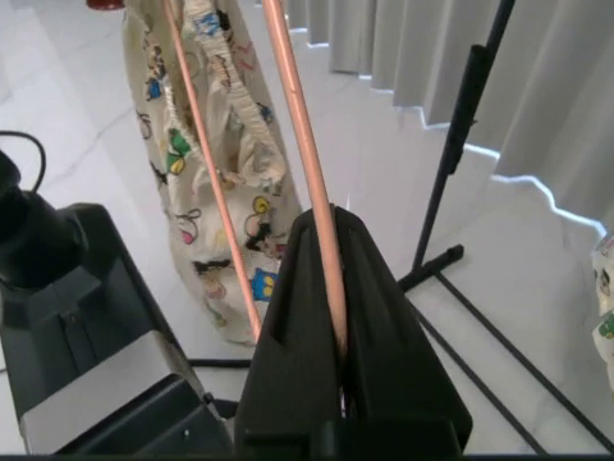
Operator: Checking: how far is the spot at column 600, row 115 from the spot at column 51, row 51, in mm? Leave out the unit.
Robot: 2432
Operator: Could you estimate how far the spot at column 409, row 191 is from the camera, in mm? Leave out the unit.
Robot: 1474
Operator: farther from camera: the spot at column 600, row 115 or the spot at column 51, row 51?
Robot: spot at column 51, row 51
Operator: Which is nearer to the camera, would you say: the spot at column 566, row 345 or the spot at column 59, row 345?
Robot: spot at column 59, row 345
